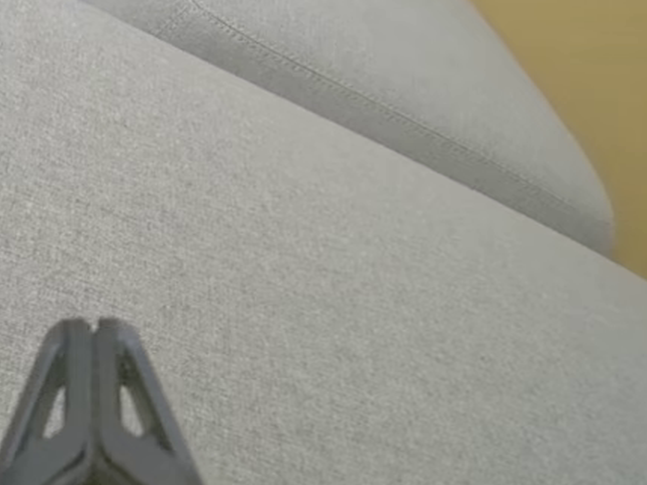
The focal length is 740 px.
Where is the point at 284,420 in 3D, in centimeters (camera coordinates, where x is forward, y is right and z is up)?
(23.2, -1.2, -5.5)

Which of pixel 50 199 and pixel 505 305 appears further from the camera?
pixel 505 305

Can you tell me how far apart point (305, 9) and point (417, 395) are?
19.39 inches

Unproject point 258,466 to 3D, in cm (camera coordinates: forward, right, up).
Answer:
(21.2, -1.8, -6.4)

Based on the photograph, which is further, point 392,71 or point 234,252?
point 392,71

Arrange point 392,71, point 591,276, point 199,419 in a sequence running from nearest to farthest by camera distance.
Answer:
point 199,419 < point 591,276 < point 392,71

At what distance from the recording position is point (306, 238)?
319mm

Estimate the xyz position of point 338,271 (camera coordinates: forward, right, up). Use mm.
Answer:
(313, 5, -12)

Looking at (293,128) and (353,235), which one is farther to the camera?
(293,128)

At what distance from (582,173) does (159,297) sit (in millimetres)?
722

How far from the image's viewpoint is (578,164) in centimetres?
89.5

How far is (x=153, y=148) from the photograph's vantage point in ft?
0.985

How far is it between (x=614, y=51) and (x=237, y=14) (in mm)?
595

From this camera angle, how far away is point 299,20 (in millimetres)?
684

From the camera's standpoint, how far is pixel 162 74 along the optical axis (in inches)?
14.55

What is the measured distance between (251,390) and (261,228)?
8.8 cm

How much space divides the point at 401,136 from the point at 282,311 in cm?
47.1

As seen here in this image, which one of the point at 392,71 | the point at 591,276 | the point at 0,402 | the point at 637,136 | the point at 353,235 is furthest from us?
the point at 637,136

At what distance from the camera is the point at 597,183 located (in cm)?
90.9

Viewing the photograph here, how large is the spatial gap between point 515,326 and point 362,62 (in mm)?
391

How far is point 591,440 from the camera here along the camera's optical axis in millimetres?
339

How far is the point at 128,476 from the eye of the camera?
2.80 inches

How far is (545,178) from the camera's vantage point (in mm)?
809
